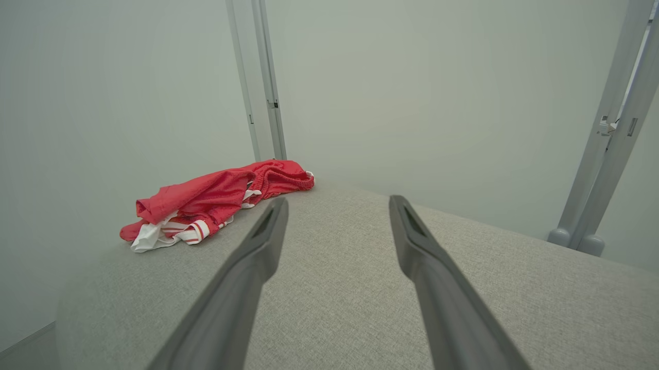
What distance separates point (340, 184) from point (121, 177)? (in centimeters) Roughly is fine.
approx. 61 centimeters
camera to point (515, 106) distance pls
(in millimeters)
approx. 558 millimeters
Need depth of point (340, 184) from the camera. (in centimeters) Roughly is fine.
approx. 58 centimeters
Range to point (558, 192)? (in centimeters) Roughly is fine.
approx. 56 centimeters
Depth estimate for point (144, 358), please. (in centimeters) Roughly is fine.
approx. 24 centimeters
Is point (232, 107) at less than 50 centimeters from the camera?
no
